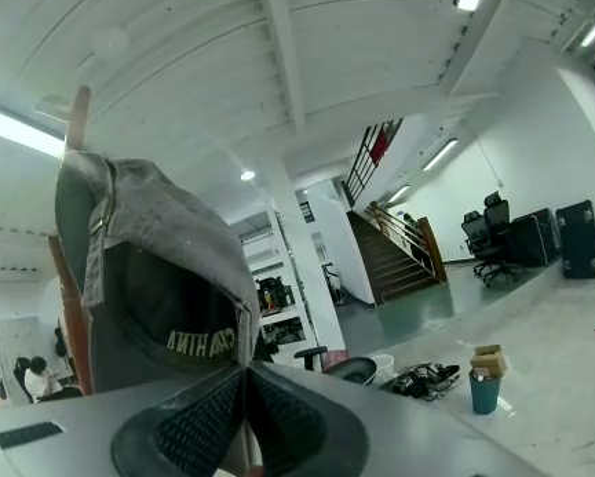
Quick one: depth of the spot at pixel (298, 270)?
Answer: about 75.2 inches
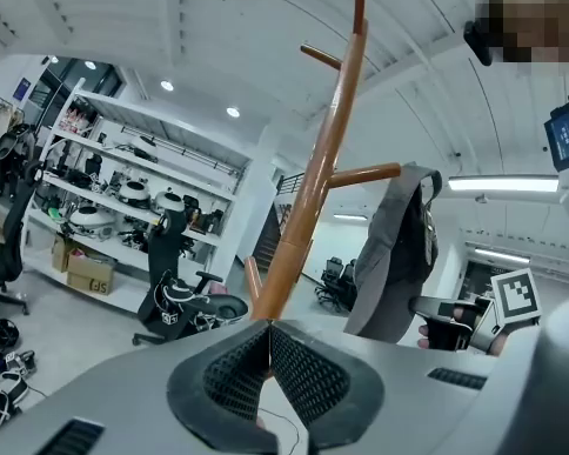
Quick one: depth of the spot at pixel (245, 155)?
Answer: about 62.1 inches
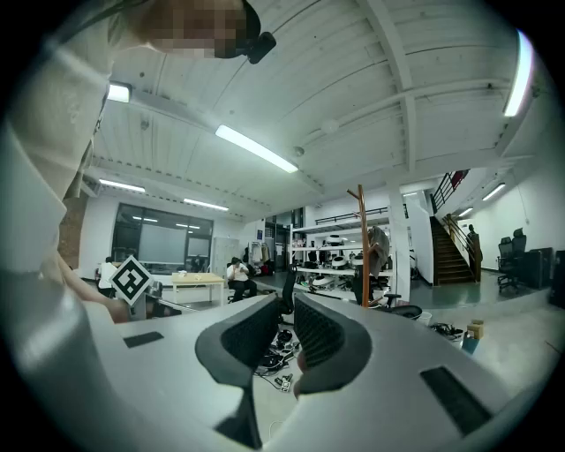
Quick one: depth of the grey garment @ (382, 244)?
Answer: about 24.4 inches
